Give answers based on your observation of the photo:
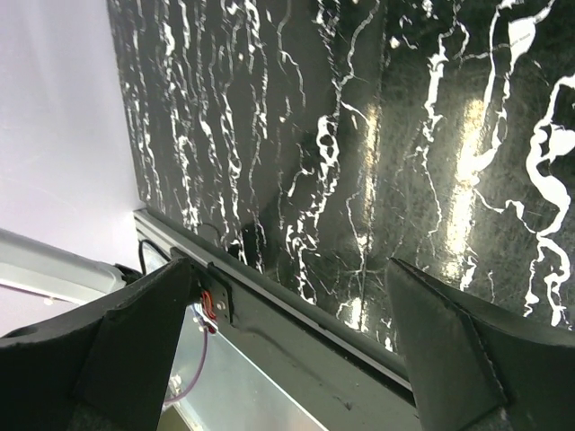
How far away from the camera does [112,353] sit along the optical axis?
84mm

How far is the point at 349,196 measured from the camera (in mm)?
312

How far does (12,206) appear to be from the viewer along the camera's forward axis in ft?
2.127

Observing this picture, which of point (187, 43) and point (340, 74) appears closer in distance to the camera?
point (340, 74)

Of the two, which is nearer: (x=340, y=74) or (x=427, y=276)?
(x=427, y=276)

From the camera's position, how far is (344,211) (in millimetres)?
322

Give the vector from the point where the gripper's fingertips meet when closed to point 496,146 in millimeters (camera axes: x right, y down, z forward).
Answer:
(128, -64, 64)

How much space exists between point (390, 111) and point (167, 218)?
1.759 ft

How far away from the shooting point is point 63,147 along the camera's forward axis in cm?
67.3

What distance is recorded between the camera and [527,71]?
192mm

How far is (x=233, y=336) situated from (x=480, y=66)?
49.5 cm

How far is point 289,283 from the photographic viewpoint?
415 millimetres

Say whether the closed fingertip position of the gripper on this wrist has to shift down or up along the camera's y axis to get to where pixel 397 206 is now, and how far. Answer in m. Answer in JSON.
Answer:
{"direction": "up", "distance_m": 0.029}

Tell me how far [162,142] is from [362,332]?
44.8 cm

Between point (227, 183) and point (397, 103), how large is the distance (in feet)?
0.873

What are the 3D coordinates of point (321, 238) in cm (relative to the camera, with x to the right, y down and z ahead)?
(3.0, 1.9, 35.5)

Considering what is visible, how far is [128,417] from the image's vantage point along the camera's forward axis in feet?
0.302

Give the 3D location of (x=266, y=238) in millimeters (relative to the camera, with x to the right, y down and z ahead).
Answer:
(-30, 23, 428)

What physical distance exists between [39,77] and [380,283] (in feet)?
2.249

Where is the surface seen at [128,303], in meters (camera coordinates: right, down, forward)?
(-0.044, 0.023, 0.094)

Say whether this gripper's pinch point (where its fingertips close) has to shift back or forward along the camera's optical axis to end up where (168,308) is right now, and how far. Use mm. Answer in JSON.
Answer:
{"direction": "back", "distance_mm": 28}

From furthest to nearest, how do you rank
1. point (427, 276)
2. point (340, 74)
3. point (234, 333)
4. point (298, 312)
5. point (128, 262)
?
1. point (128, 262)
2. point (234, 333)
3. point (298, 312)
4. point (340, 74)
5. point (427, 276)

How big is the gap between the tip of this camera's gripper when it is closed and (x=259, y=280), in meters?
0.331

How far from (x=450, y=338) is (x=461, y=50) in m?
0.195

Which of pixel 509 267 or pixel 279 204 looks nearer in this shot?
pixel 509 267

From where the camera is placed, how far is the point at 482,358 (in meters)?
0.075

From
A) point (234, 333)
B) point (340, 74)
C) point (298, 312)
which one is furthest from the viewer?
point (234, 333)
